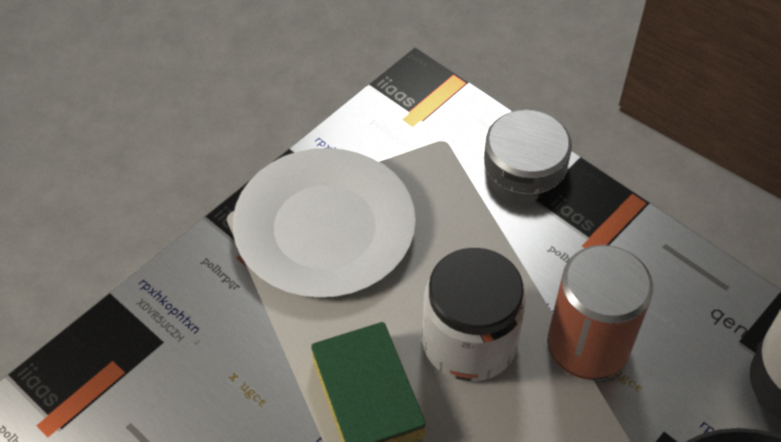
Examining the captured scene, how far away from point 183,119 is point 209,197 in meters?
0.22

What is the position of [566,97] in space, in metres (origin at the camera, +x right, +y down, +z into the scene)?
(0.377, -0.264, 2.334)

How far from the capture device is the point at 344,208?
41.62 inches

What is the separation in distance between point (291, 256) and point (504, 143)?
0.769 ft

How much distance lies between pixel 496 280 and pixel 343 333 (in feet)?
0.48

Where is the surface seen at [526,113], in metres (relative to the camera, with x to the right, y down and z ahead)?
(0.135, -0.107, 1.086)

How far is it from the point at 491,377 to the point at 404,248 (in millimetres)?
149

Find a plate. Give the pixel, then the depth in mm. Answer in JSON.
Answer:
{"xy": [323, 222], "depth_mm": 1048}

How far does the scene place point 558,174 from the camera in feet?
3.48

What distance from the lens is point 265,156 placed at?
2240 millimetres

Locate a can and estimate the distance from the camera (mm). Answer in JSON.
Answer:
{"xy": [527, 151], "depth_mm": 1059}

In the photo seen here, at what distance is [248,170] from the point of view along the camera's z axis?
7.279 ft

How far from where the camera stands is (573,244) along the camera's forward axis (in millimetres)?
1039

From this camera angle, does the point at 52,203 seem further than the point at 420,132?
Yes

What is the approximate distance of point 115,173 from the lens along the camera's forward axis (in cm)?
221.4

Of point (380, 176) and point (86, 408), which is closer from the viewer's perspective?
point (86, 408)

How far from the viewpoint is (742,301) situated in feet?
3.29

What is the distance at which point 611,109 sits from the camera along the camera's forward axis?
7.594 ft
